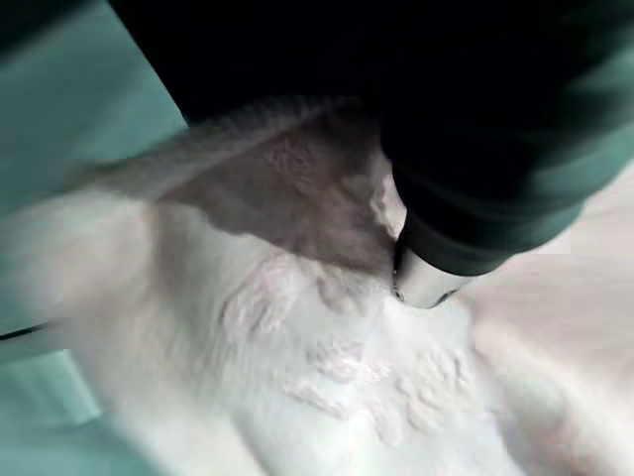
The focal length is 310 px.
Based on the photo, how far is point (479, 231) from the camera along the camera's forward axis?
0.232 feet

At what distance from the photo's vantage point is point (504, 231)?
68 mm

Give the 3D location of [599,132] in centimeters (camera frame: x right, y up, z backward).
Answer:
(4.2, 1.9, -4.7)

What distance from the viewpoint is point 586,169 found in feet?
0.175

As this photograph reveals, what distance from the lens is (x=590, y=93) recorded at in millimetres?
42

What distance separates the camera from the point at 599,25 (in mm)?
36

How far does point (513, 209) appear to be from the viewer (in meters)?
0.061

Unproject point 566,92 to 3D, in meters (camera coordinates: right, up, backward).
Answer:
(0.033, 0.022, -0.042)

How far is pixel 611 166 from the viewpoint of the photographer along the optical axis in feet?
0.179

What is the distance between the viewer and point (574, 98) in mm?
43

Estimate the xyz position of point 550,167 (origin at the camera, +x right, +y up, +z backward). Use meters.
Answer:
(0.038, 0.015, -0.052)

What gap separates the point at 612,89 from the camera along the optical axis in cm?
4.2
